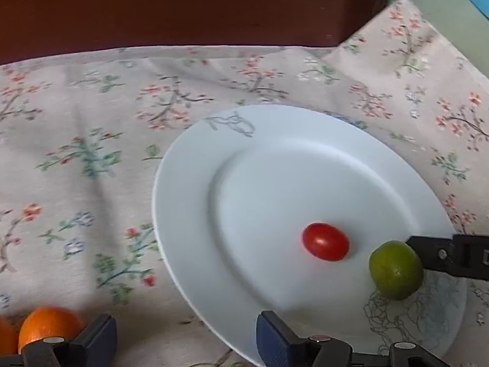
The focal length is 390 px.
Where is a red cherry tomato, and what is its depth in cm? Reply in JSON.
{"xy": [323, 241], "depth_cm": 20.2}
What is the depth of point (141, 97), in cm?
26.8
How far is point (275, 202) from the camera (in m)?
0.227
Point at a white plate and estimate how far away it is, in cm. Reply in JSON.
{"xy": [242, 182], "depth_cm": 23.0}
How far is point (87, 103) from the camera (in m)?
0.260
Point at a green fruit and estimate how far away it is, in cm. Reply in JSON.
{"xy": [395, 269], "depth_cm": 18.4}
